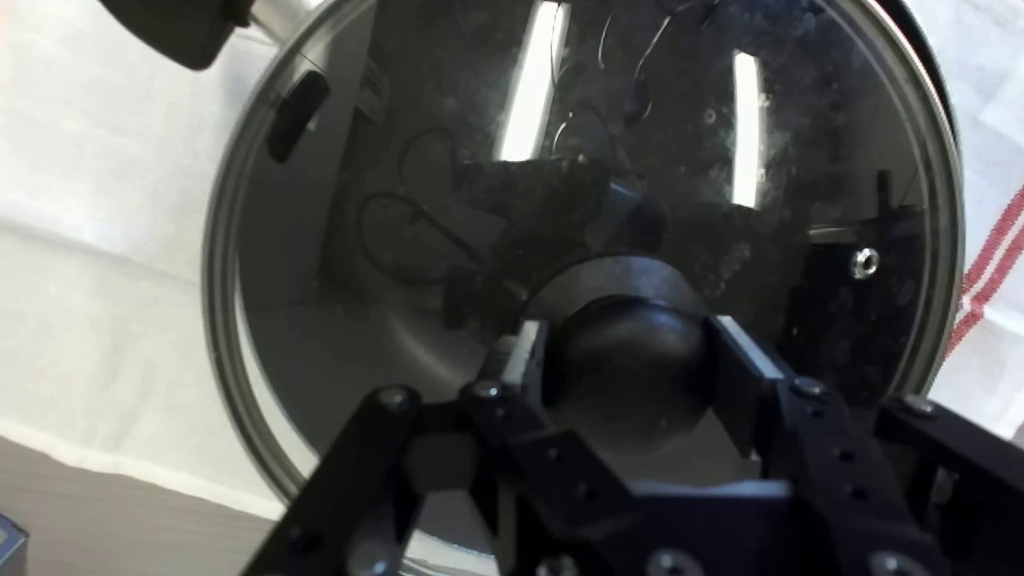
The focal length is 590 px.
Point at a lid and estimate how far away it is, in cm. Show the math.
Position in the image: (482, 142)
Opposite edges: (206, 264), (954, 147)
Size in pixels = √((954 - 206)² + (264 - 147)²) = 757 px
Physical size ≈ 24.3 cm
Distance from the camera = focal length × physical size / size in pixels = 590 × 24.3 / 757 = 18.9 cm
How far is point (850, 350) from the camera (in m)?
0.203
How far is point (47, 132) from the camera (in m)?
0.266
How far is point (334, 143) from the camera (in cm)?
18.5
